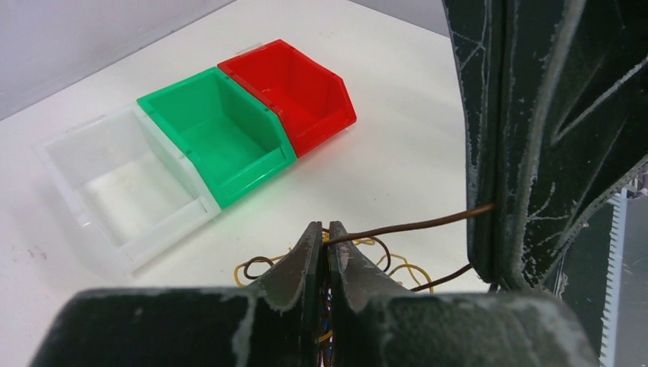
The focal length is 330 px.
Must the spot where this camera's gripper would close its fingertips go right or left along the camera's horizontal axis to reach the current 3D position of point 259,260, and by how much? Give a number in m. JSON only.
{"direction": "left", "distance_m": 0.079}

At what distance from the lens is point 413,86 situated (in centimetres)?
60.6

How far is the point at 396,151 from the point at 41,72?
58.1cm

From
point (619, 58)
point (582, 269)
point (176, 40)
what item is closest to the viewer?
point (619, 58)

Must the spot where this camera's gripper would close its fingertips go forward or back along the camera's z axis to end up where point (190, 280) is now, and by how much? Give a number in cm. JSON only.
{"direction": "forward", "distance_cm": 21.7}

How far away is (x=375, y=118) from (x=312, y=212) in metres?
0.209

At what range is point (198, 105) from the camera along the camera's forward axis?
483 millimetres

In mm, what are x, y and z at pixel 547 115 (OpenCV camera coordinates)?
(48, -15, 71)

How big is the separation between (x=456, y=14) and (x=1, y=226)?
1.728 feet

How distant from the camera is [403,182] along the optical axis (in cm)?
47.0

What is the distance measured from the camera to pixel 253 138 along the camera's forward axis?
494mm

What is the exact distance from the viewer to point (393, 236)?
0.418 metres

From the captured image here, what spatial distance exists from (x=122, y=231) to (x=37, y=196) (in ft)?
0.431

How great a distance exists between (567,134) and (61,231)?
49.3 cm

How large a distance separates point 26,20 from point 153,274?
43.7 centimetres

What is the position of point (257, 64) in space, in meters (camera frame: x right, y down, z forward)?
(-0.112, -0.189, 0.519)

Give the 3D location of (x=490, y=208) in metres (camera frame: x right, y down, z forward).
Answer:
(0.039, 0.006, 0.080)

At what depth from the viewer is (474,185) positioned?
84mm

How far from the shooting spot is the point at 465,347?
30mm

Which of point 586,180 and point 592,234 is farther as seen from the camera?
point 592,234

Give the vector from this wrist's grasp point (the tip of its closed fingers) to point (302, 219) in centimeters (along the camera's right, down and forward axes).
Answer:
(-3.2, 2.5, 27.3)

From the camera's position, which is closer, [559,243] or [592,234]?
[559,243]

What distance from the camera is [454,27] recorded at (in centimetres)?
8.8

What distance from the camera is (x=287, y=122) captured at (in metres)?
0.432

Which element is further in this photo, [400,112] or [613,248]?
[400,112]

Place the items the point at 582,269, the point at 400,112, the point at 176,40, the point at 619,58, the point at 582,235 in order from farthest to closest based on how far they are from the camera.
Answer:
the point at 176,40
the point at 400,112
the point at 582,235
the point at 582,269
the point at 619,58

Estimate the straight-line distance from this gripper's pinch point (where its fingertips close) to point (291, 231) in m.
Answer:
0.269
